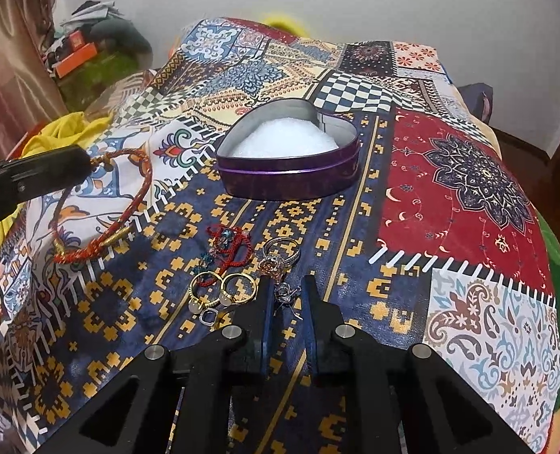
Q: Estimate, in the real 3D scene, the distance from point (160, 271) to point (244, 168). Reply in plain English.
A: Just about 0.085 metres.
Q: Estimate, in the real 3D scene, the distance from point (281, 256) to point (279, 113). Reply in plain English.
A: Just about 0.133 metres.
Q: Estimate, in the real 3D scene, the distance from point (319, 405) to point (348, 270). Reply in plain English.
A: Just about 0.070 metres.
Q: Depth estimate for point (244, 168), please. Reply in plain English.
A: Looks like 0.157 metres.
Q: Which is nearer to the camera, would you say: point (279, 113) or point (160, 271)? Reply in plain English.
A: Point (160, 271) is closer.
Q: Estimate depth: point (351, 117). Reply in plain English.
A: Point (351, 117) sits about 0.224 metres away.
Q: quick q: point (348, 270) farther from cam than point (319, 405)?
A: Yes.
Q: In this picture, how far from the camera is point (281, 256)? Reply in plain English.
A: Close to 0.140 metres.
